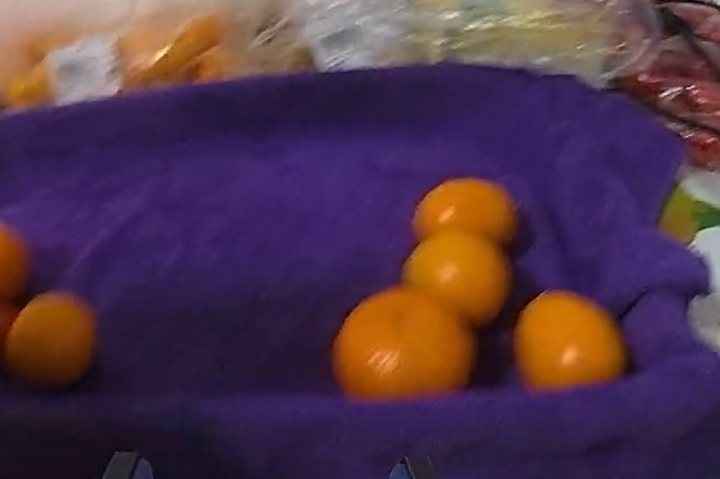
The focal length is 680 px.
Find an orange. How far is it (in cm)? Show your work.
Pixel: (397, 344)
Edges: (333, 342), (474, 342)
Apparent size = 474 - 333 = 141 px
Physical size ≈ 4.1 cm
Depth = focal length · physical size / apparent size = 680 · 4.1 / 141 = 19.8 cm
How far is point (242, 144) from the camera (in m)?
0.326
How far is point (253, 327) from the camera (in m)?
0.239
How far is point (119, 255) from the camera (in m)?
0.283
